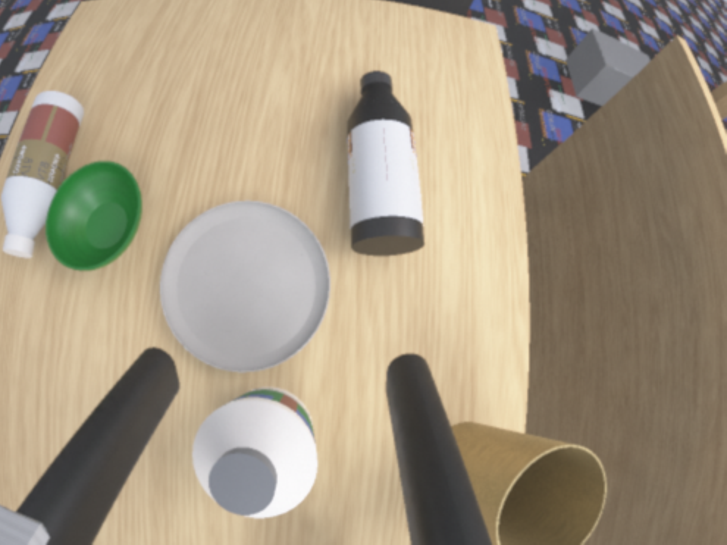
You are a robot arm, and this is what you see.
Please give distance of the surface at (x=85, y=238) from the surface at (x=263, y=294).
0.17 metres

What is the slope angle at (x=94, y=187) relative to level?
44 degrees

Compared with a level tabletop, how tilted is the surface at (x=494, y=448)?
88 degrees

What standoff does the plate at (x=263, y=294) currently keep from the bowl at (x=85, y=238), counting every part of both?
0.03 metres

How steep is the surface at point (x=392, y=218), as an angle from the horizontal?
3 degrees

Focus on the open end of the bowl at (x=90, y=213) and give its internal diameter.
0.09 metres

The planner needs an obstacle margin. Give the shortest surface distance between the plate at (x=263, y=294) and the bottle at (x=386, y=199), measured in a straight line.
0.02 metres

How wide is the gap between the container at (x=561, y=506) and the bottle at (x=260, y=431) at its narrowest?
0.09 metres

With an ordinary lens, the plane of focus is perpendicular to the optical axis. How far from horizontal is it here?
15 degrees

